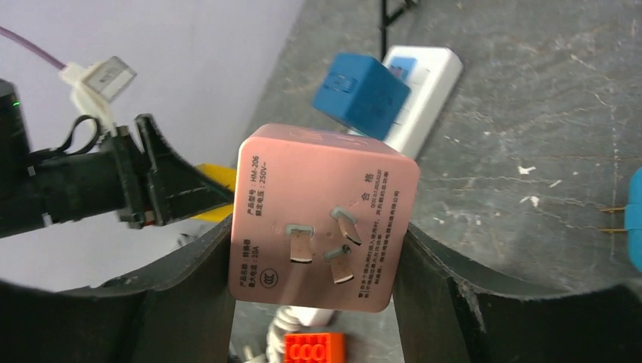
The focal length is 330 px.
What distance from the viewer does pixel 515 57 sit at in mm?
276

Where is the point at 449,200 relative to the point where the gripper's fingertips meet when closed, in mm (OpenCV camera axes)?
(114, -1, 133)

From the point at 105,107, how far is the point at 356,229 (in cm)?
27.8

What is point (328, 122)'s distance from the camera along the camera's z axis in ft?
1.46

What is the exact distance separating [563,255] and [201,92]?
0.63 meters

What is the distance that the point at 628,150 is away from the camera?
0.667ft

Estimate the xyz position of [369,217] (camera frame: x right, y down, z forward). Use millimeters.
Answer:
(17, 12, 111)

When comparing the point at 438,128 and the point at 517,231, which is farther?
the point at 438,128

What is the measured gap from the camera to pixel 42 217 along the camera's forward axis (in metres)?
0.26

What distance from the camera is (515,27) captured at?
0.28 m

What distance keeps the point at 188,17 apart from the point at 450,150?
1.764 ft

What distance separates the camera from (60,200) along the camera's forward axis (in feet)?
0.85

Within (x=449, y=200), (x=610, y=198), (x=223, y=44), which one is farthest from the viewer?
(x=223, y=44)

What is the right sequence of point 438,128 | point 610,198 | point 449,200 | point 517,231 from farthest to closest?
point 438,128 → point 449,200 → point 517,231 → point 610,198

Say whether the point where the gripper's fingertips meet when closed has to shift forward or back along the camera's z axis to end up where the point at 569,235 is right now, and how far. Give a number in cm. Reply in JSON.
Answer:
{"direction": "forward", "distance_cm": 6.3}

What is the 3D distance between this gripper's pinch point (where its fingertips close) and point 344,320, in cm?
21.8

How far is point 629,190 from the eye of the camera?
0.647ft

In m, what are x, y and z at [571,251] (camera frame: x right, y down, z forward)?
(0.163, 0.045, 0.210)

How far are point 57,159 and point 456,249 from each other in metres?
0.33

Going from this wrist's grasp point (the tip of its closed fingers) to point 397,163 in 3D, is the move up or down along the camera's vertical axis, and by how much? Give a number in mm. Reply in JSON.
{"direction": "up", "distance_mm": 23}

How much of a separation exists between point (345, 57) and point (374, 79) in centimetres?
4.3

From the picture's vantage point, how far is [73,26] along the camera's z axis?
0.51 m

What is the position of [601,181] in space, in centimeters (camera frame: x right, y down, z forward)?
(18.2, -0.1, 20.9)

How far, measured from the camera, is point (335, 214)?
110 millimetres

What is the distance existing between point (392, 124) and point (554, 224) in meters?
0.15

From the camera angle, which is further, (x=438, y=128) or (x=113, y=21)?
(x=113, y=21)

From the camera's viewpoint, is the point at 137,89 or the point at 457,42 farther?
the point at 137,89
